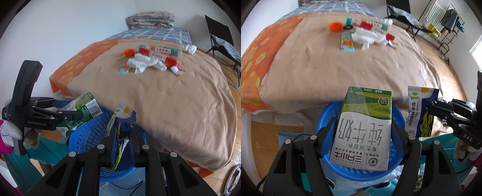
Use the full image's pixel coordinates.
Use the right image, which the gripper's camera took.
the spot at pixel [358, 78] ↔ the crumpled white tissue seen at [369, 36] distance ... 140 mm
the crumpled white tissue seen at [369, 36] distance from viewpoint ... 233 mm
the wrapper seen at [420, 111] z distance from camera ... 146 mm
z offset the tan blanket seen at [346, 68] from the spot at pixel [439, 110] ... 94 mm
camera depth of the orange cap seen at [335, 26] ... 250 mm
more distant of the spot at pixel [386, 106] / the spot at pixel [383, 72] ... The spot at pixel [383, 72]
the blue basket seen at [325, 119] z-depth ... 220 mm
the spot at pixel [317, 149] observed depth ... 62 mm
